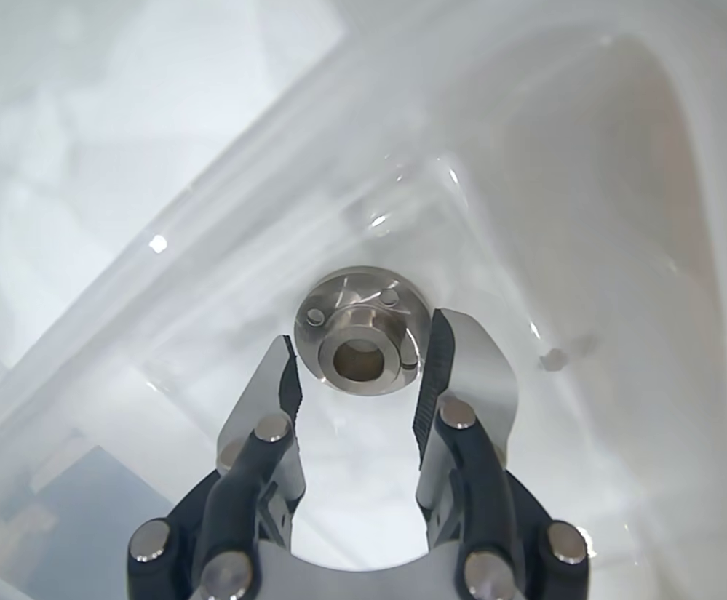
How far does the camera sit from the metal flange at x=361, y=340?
13.2 centimeters
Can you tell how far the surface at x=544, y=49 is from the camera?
10.8 centimeters
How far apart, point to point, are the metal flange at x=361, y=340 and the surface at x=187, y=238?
8.6 centimeters
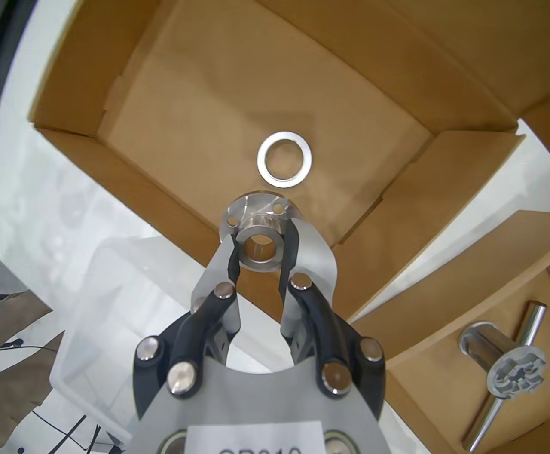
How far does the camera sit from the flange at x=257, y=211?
13.1 centimeters
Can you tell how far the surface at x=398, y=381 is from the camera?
22.9 centimeters
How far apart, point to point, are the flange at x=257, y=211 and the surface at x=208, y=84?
16.7 centimeters
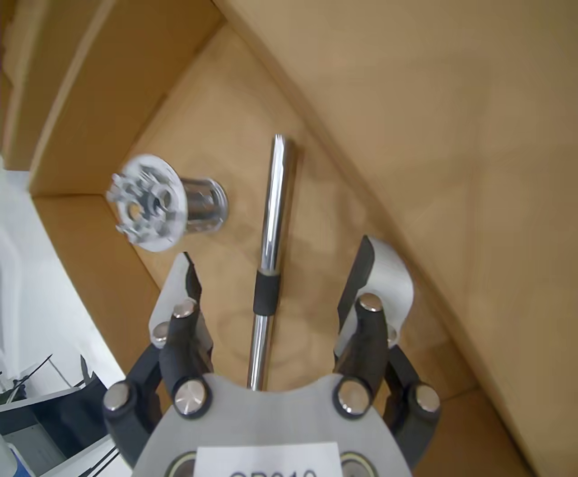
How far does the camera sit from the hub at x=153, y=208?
13.0 centimeters
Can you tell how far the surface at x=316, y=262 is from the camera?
14.8 centimeters
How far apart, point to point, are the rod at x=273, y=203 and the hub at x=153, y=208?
7.2 centimeters
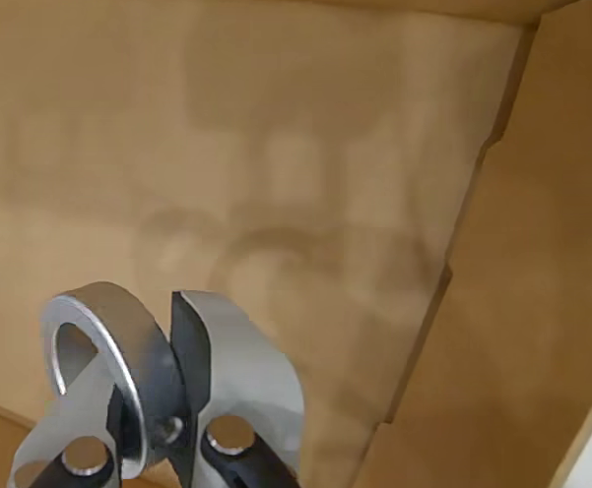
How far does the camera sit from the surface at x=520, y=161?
16.3 centimeters
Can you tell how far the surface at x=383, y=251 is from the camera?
18.7 centimeters
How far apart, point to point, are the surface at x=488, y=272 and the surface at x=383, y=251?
3.6 centimeters
